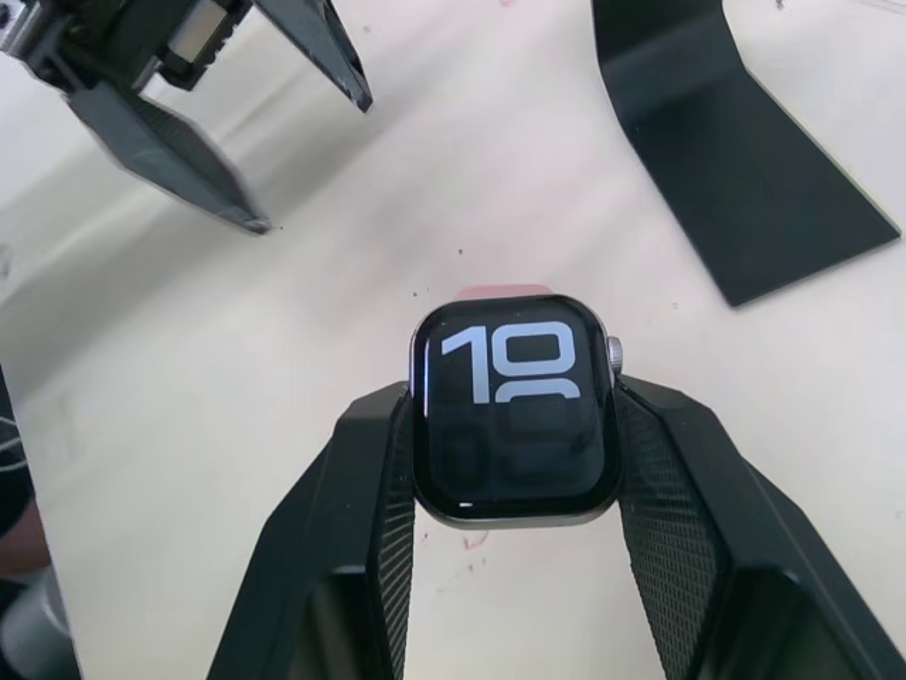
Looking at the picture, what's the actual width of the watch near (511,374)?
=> It's about 0.032 metres across.
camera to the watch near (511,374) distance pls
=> It's roughly 0.091 metres from the lens.
